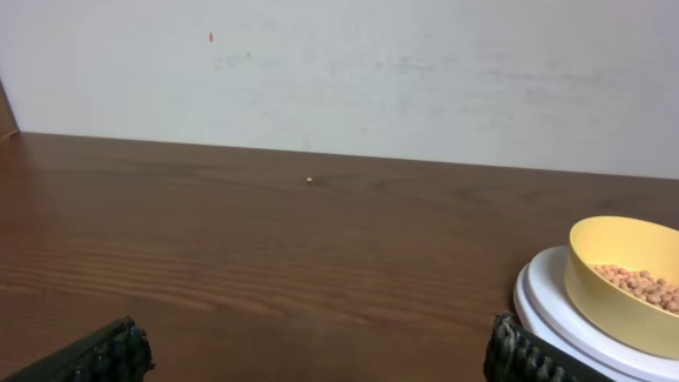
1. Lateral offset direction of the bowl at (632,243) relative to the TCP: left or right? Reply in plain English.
Right, I think.
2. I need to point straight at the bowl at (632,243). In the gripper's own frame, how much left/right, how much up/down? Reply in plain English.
In the gripper's frame, pointing the fingers straight at the bowl at (632,243) calls for a shift of 10.1 inches to the right and 3.6 inches down.
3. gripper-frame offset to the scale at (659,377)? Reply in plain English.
Head 8.6 inches to the right, 5.2 inches down and 4.0 inches forward.
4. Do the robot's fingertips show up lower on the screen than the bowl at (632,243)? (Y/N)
Y.
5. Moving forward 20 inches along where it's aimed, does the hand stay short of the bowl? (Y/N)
N
